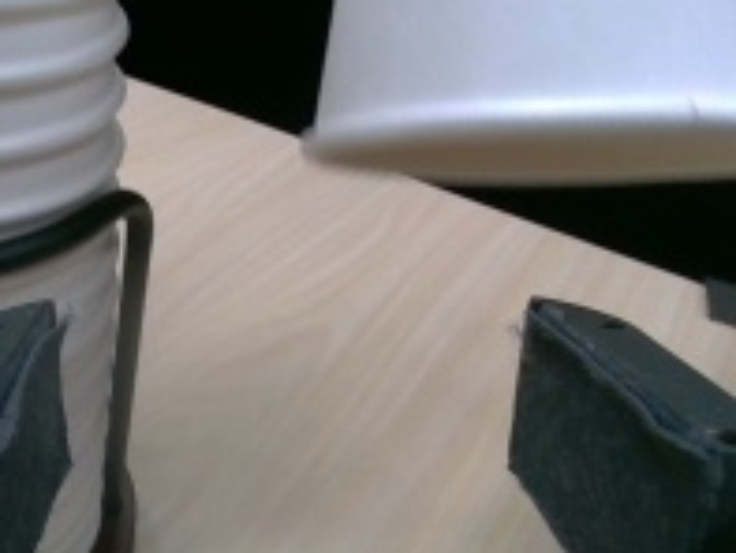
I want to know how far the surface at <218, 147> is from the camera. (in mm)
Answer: 528 mm
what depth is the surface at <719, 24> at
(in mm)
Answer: 115 mm
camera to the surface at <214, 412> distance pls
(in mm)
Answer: 307 mm
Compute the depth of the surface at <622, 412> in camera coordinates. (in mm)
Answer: 86 mm
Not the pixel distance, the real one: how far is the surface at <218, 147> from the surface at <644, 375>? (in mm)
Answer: 467 mm
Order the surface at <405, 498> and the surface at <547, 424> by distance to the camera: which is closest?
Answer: The surface at <547, 424>
